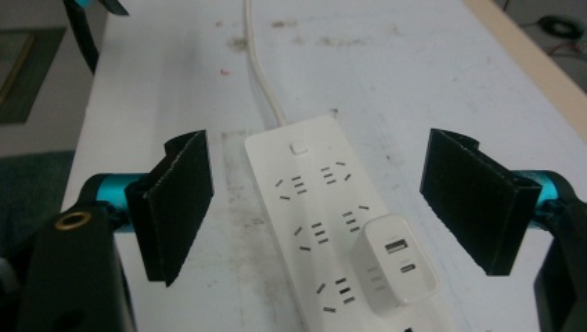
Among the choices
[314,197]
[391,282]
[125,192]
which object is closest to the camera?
[125,192]

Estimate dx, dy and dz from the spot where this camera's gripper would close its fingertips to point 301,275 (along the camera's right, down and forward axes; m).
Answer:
(-0.003, 0.068, 0.090)

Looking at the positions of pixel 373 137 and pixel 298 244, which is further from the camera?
pixel 373 137

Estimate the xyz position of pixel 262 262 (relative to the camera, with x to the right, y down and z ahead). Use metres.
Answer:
(-0.024, 0.076, 0.235)

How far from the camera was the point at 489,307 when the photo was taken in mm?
220

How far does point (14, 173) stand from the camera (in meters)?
0.36

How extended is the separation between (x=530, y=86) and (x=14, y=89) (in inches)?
69.37

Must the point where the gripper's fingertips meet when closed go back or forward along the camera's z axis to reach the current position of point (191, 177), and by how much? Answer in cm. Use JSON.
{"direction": "back", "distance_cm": 1.8}

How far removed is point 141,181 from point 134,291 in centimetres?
18.8

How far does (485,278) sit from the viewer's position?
0.760 ft

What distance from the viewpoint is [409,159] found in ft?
0.95

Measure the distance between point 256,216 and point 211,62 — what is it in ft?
0.68

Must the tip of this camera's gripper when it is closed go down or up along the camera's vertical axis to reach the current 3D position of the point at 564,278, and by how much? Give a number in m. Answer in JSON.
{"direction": "down", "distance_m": 0.017}

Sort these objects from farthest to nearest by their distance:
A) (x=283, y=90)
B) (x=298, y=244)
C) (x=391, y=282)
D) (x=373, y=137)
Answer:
(x=283, y=90) > (x=373, y=137) > (x=298, y=244) > (x=391, y=282)

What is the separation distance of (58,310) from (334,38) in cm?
40.4

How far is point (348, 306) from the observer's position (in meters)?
0.19

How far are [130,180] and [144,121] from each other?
0.26 m

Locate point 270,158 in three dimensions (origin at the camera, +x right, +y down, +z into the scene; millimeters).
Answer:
(-19, -6, 252)

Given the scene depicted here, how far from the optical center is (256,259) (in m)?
0.24

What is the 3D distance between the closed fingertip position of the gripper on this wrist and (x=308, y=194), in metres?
0.12

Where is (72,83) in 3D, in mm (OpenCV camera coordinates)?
(-968, -360, 1312)

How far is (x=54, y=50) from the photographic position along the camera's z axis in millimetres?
1428

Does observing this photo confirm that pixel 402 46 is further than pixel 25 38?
No

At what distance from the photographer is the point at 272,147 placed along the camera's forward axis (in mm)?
258

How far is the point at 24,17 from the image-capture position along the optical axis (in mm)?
1562

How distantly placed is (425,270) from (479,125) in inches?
8.94

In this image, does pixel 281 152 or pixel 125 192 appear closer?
pixel 125 192
